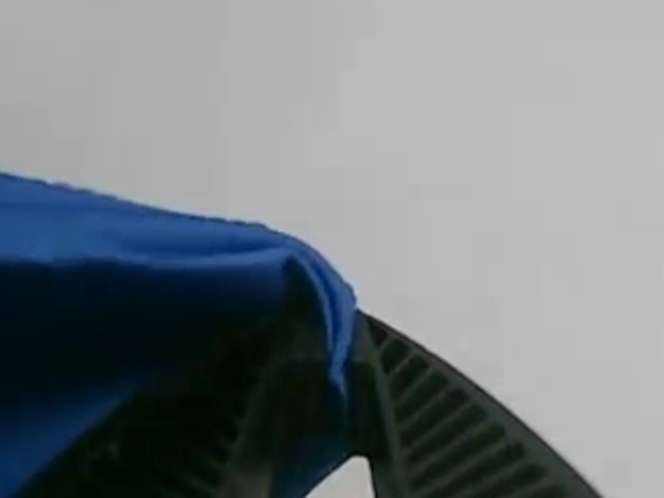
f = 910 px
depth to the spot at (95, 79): 379 millimeters
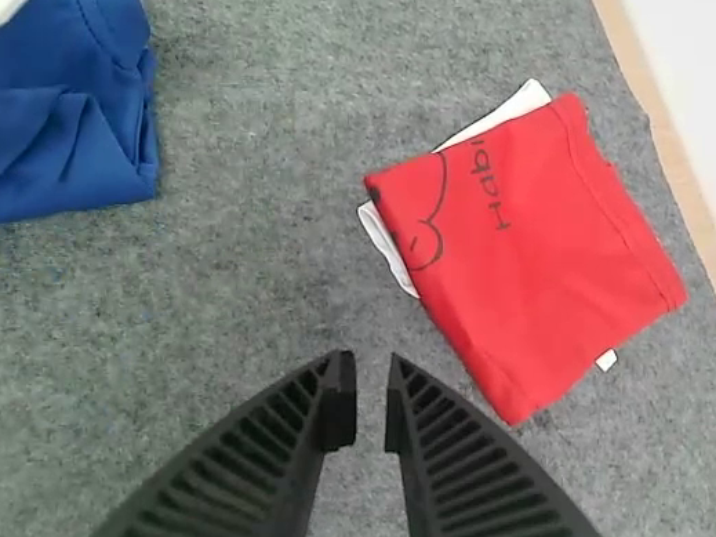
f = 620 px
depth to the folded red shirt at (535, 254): 340 millimeters
